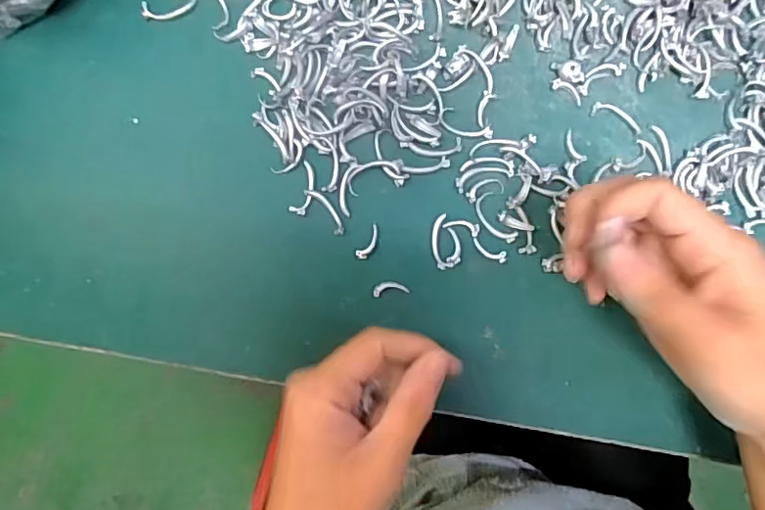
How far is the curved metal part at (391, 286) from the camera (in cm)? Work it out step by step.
Opposite edges: (372, 295), (409, 289)
Real span ≈ 2.1 cm
Span in the image = sqrt((409 - 372)^2 + (295 - 289)^2) = 37 px
Focal length ≈ 550 px
Depth = focal length * real span / span in the image = 550 * 2.1 / 37 = 31.2 cm
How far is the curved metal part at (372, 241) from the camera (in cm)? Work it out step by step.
Opposite edges: (378, 226), (357, 259)
Real span ≈ 2.1 cm
Span in the image = sqrt((378 - 357)^2 + (259 - 226)^2) = 39 px
Depth = focal length * real span / span in the image = 550 * 2.1 / 39 = 29.6 cm
